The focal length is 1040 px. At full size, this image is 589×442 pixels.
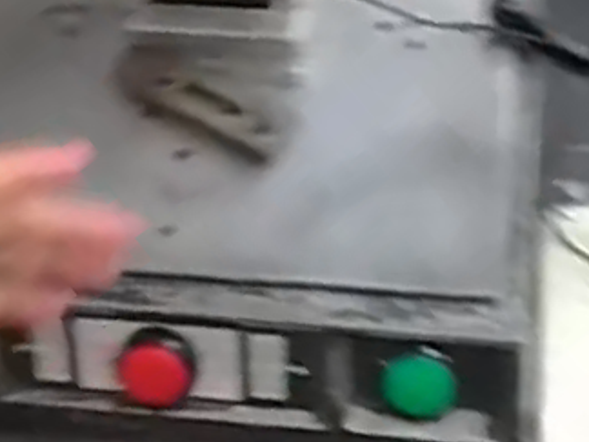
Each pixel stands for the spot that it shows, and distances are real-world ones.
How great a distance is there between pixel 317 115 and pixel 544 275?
0.531 ft

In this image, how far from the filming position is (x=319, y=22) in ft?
1.881

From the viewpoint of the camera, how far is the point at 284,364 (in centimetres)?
54.8

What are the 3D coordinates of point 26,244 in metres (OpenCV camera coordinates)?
(-0.097, 0.009, 0.383)

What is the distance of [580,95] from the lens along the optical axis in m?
0.628

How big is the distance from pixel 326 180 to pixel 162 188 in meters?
0.089

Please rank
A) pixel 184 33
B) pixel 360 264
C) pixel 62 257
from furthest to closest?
pixel 184 33 > pixel 360 264 > pixel 62 257

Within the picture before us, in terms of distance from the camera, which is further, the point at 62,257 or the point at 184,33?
the point at 184,33

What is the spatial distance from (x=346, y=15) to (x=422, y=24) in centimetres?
4.8

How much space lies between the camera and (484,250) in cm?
52.7

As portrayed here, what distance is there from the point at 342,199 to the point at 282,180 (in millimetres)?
35

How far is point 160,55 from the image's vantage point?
59.5 cm

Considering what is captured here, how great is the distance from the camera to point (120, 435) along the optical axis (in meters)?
0.571

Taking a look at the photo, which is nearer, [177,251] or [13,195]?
[13,195]

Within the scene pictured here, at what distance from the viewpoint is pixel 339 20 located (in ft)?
1.898

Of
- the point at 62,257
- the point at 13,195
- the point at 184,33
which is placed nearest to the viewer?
the point at 13,195

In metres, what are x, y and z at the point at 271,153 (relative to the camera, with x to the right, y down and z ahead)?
(-0.012, -0.036, 0.559)

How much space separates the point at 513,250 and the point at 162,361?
19.4cm

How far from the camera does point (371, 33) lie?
585mm

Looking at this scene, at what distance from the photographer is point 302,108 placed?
0.568 m

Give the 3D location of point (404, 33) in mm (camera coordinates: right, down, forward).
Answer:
(63, -106, 592)

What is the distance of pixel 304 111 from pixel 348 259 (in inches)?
3.47

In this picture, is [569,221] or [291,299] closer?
[291,299]
